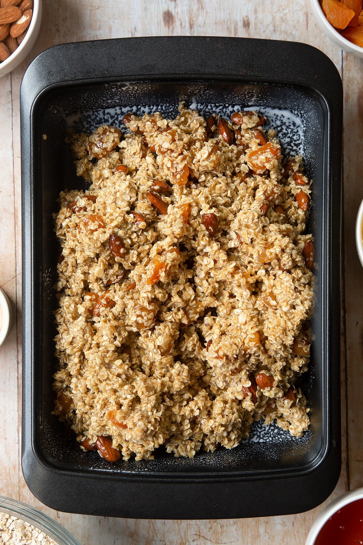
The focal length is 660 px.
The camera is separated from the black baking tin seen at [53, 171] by 53.6 centimetres.
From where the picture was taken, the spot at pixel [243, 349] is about 49.8 centimetres away.
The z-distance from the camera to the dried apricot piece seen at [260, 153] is 52.2 centimetres.
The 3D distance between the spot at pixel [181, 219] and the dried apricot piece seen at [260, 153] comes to 8.6 centimetres.
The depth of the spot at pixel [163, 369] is 50.4 centimetres.
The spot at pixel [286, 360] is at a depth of 51.9 centimetres.
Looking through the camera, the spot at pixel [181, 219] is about 49.8 centimetres away.
